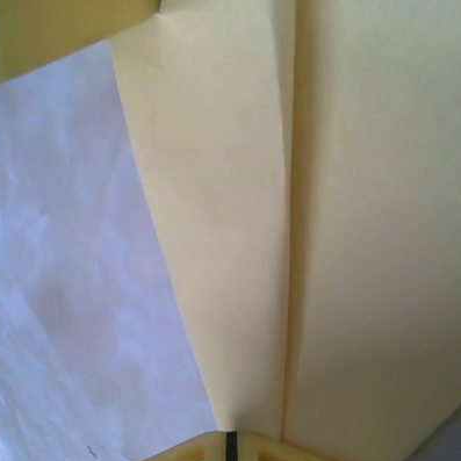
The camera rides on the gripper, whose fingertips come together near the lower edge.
1. Give the sideways, vertical and forward/back distances from the fingertips to the paper at pixel (418, 232). Measure in inches. No need to be exact.
right: 1, up: 2, back: 0
